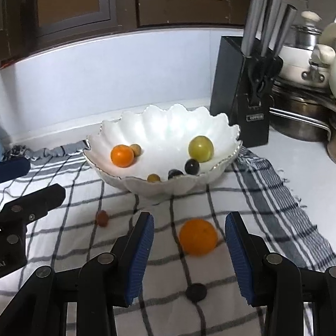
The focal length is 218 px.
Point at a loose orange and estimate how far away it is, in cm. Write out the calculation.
Pixel: (198, 237)
Opposite edges: (179, 242), (217, 231)
Size in pixels = sqrt((217 - 179)**2 + (242 - 231)**2) = 40 px
True size ~ 4.5 cm
Distance = focal length * true size / size in pixels = 218 * 4.5 / 40 = 24.5 cm
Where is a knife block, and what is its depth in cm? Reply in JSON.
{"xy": [241, 99], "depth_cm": 40.5}
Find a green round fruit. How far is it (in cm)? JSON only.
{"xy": [201, 149], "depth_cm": 38.4}
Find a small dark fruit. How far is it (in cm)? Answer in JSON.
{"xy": [196, 292], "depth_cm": 19.4}
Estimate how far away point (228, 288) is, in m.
0.20
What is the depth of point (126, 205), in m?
0.32
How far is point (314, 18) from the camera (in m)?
0.37
